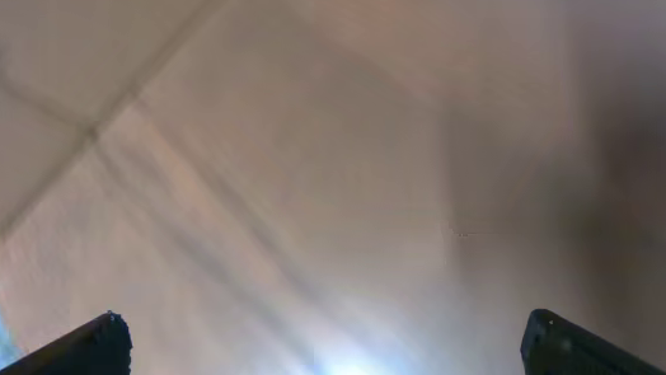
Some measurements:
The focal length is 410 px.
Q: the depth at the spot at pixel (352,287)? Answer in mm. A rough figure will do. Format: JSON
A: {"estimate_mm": 322}
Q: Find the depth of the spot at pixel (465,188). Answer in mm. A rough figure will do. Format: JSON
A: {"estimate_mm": 318}
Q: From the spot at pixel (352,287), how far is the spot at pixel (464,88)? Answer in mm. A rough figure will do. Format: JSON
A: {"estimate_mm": 184}
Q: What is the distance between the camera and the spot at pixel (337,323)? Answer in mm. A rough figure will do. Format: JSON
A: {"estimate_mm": 317}
